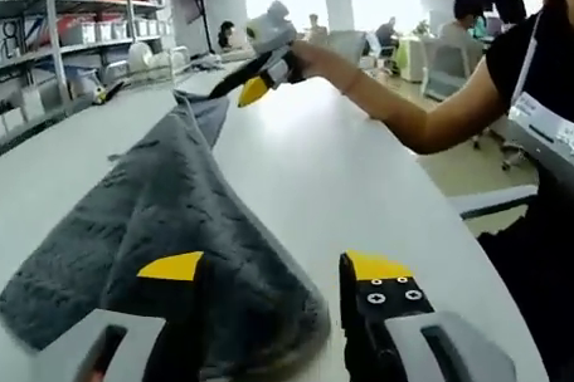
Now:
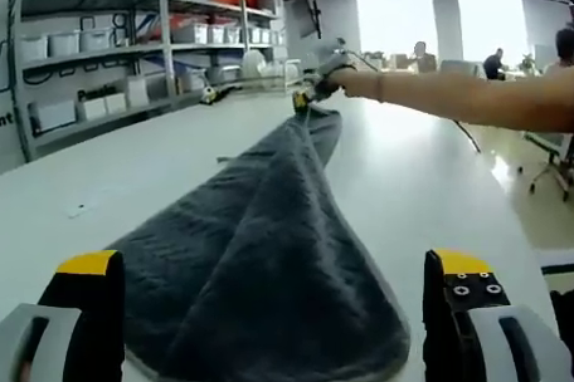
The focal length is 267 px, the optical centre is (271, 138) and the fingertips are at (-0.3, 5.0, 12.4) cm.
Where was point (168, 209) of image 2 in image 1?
[67, 217]
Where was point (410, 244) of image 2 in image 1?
[311, 211]
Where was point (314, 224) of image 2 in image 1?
[203, 205]
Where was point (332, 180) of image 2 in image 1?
[221, 159]
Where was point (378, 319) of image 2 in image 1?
[286, 294]
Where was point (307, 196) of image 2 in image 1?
[193, 178]
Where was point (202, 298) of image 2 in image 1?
[105, 301]
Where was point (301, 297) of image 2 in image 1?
[201, 283]
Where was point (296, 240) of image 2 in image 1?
[187, 225]
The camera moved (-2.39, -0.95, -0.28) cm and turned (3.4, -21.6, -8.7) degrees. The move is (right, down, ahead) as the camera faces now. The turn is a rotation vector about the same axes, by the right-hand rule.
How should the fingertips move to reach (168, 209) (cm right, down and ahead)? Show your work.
In image 1: (67, 217)
Lens distortion: too large to triangulate
Estimated depth ≈ 32.6 cm
Right of the camera ≈ -13.7 cm
Down from the camera ≈ 9.4 cm
From the fingertips = (right, down, depth) − fingertips = (-13.7, 9.4, 32.6) − (-0.3, 5.0, 12.4) = (-13.4, 4.4, 20.2) cm
Is that point where the fingertips would close? no
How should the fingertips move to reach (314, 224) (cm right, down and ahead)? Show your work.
In image 1: (203, 205)
Lens distortion: too large to triangulate
Estimated depth ≈ 26.0 cm
Right of the camera ≈ 4.3 cm
Down from the camera ≈ 8.8 cm
From the fingertips = (right, down, depth) − fingertips = (4.3, 8.8, 26.0) − (-0.3, 5.0, 12.4) = (4.6, 3.8, 13.6) cm
Is that point where the fingertips would close? no
